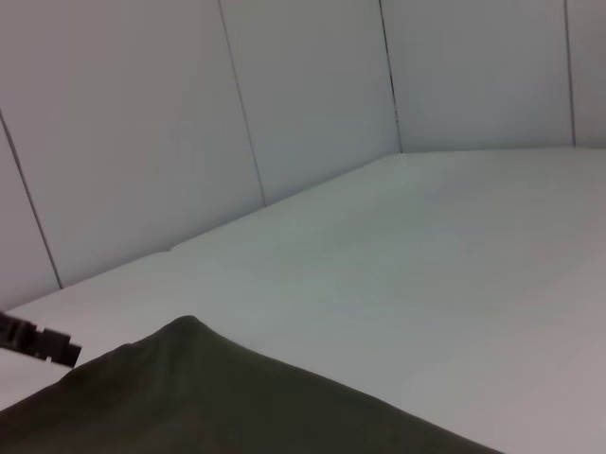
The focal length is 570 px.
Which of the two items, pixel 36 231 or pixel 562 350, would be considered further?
pixel 36 231

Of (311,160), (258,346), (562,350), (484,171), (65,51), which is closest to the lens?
(562,350)

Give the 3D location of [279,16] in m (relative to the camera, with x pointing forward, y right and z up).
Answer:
(1.028, -0.051, 0.380)

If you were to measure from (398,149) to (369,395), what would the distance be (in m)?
0.927

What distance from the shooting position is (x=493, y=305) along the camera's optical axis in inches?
19.74

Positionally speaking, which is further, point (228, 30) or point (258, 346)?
point (228, 30)

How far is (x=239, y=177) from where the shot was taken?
101.4 centimetres

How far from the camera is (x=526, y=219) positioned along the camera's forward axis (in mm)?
696

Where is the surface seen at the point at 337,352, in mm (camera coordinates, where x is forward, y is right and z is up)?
(477, 24, -102)

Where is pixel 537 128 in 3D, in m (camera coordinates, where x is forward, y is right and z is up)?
(1.010, 0.399, 0.177)

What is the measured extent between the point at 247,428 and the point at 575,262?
0.353 meters

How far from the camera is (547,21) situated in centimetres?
93.2

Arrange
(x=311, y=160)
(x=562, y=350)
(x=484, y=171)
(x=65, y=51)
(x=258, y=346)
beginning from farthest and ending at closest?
(x=311, y=160) > (x=484, y=171) > (x=65, y=51) > (x=258, y=346) > (x=562, y=350)

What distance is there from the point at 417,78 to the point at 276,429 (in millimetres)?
927

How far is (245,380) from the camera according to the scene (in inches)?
18.07

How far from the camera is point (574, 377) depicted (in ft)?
1.250

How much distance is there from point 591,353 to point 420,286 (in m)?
0.192

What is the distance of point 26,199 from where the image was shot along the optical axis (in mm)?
801

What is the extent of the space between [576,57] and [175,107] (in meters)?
0.642

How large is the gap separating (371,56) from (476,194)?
1.539 feet

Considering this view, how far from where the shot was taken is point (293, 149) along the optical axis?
108.4 centimetres

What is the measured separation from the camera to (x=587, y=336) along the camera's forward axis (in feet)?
1.399

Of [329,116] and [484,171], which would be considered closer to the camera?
[484,171]
